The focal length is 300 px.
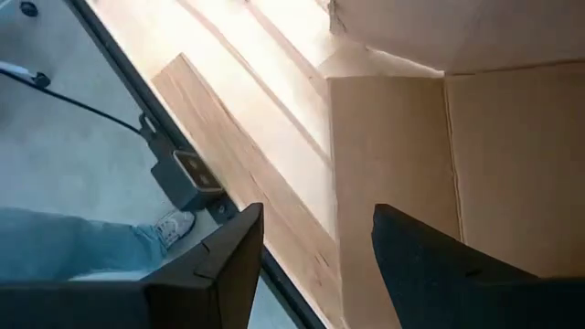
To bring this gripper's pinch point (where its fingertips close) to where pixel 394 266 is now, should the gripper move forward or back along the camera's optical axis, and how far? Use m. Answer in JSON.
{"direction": "back", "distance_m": 0.023}

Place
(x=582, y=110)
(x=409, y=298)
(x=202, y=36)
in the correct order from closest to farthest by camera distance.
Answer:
(x=409, y=298) → (x=582, y=110) → (x=202, y=36)

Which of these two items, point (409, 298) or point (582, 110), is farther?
point (582, 110)

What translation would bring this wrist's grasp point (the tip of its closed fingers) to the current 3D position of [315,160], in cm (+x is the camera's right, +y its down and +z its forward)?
(1.2, -2.3, 15.8)

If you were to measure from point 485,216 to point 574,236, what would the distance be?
6.1 cm

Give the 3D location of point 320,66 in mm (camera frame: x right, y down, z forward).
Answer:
(27, -92, 277)

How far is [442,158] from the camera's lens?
24.6 centimetres

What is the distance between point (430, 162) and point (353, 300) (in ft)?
0.435

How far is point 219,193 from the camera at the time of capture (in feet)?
0.874

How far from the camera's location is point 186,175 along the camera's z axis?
240 millimetres

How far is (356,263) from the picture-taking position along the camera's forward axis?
25.0 cm

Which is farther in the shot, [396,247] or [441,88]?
[441,88]

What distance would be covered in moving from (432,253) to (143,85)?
1.071 ft

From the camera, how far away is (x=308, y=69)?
27.8 centimetres

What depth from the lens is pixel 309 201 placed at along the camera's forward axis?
0.868ft

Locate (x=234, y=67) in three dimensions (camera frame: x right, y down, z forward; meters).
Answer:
(-0.056, -0.097, 0.294)

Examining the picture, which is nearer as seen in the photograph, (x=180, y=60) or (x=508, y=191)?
(x=508, y=191)

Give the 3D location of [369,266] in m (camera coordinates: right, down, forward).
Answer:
(0.066, 0.084, 0.248)

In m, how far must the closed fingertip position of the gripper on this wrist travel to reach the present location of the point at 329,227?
0.155

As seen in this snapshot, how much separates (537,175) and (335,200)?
0.522 feet

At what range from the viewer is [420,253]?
73 millimetres

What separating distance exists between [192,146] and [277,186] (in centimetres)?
9.5

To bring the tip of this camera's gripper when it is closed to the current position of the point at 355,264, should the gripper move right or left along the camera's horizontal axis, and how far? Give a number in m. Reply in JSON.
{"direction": "right", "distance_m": 0.044}

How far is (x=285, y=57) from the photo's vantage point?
0.932ft

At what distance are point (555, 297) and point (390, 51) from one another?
251 mm

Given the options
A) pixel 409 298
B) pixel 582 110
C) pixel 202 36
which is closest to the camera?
pixel 409 298

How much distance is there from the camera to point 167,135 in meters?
0.298
